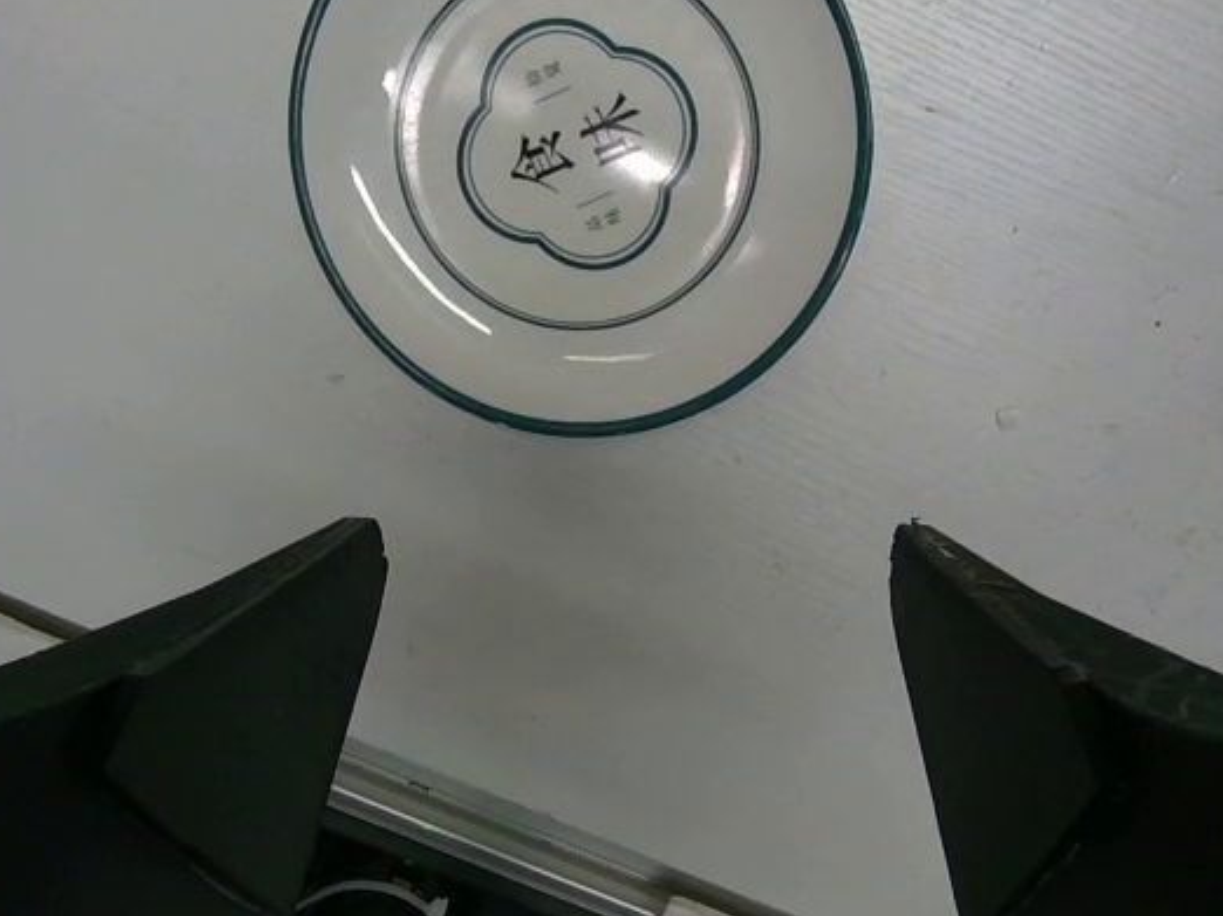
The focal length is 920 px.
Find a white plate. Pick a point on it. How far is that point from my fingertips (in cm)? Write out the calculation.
Where the fingertips would meet: at (631, 543), depth ≈ 14.9 cm
White plate: at (579, 92), depth ≈ 29.2 cm
Forward = object depth − fingertip depth = 29.2 − 14.9 = 14.3 cm
Right of the fingertips ≈ -2.1 cm
Down from the fingertips ≈ -12.7 cm
Straight-line distance = √(forward² + right² + down²) = √(14.3² + (-2.1)² + (-12.7)²) = 19.2 cm
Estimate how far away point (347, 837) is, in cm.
36.4
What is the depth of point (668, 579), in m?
0.336
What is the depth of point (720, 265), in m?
0.304
